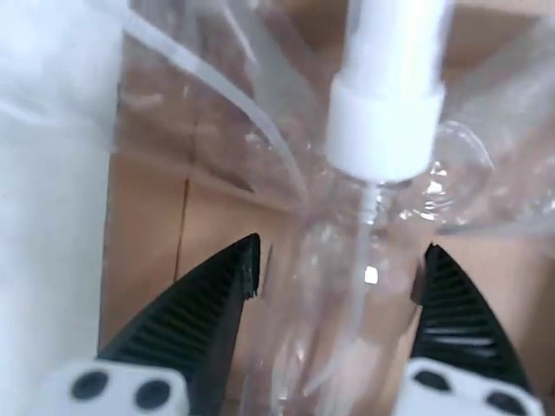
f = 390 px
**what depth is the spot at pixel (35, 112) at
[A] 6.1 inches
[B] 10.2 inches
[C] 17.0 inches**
[A]

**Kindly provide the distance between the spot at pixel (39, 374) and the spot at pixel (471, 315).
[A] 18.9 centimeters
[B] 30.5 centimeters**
[A]

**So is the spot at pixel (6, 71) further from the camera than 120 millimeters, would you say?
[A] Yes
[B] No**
[A]

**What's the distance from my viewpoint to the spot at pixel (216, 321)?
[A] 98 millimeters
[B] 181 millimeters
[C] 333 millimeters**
[A]

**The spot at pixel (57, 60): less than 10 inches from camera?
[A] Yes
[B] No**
[A]

